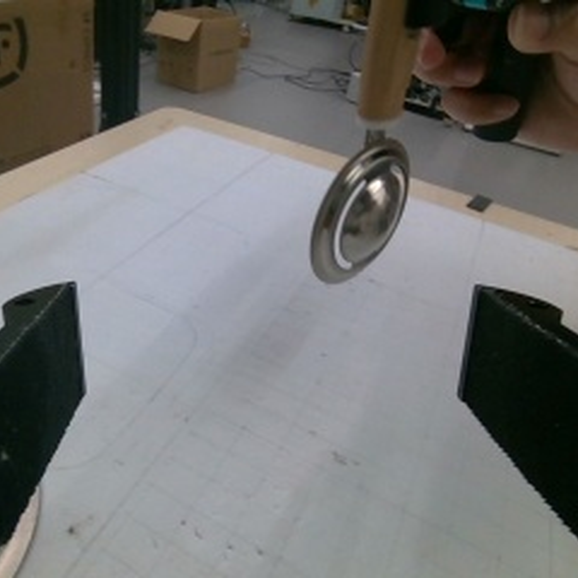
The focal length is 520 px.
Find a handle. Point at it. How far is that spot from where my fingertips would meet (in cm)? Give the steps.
Where the fingertips would meet: pixel (266, 323), depth ≈ 11.4 cm
Handle: pixel (384, 61), depth ≈ 19.6 cm
Forward = object depth − fingertip depth = 19.6 − 11.4 = 8.2 cm
Right of the fingertips ≈ 5.1 cm
Down from the fingertips ≈ -9.3 cm
Straight-line distance = √(forward² + right² + down²) = √(8.2² + 5.1² + (-9.3)²) = 13.4 cm
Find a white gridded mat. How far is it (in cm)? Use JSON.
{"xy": [217, 362], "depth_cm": 34.3}
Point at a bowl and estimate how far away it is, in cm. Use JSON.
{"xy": [360, 225], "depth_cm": 23.0}
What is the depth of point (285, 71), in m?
3.344
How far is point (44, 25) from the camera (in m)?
1.669
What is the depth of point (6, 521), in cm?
6.6
